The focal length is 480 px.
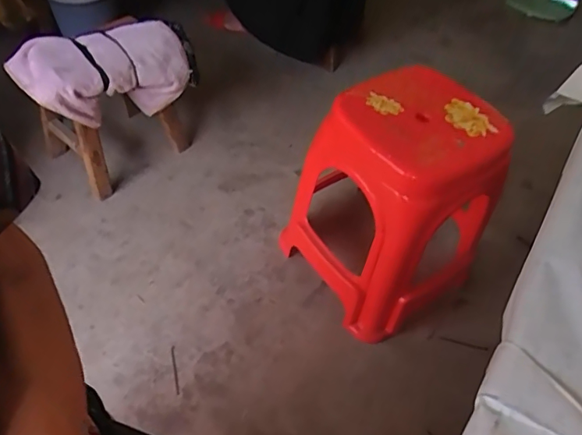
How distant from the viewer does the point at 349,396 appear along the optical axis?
1.005 meters

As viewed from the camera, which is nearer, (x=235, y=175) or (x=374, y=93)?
(x=374, y=93)

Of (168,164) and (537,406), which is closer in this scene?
(537,406)

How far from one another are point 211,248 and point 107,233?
0.895ft

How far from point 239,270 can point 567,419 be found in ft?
2.919

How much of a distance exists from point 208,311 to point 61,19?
116.7cm

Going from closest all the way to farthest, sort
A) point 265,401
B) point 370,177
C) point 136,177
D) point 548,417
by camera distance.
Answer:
point 548,417 → point 370,177 → point 265,401 → point 136,177

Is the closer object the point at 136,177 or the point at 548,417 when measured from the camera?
the point at 548,417

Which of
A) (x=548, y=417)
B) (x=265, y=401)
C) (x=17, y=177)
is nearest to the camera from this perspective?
(x=17, y=177)

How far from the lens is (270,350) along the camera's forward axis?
1.079 metres

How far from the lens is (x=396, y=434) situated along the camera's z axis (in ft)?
3.139

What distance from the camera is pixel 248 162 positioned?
155.0 cm

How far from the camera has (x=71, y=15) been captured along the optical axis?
5.300ft

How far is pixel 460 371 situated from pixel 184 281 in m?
0.667

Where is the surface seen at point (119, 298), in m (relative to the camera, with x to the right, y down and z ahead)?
(-0.405, 0.191, 1.147)

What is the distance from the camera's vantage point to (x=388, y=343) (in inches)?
43.00

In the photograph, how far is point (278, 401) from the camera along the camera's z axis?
1.011 meters

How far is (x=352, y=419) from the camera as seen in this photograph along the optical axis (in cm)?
97.7

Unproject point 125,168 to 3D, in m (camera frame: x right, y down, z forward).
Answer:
(-0.495, -0.146, 1.449)

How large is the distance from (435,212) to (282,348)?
0.474m

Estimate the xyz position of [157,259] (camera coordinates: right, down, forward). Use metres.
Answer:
(-0.346, 0.109, 1.262)

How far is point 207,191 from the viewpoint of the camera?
1.505 meters

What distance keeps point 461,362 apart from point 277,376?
16.29 inches
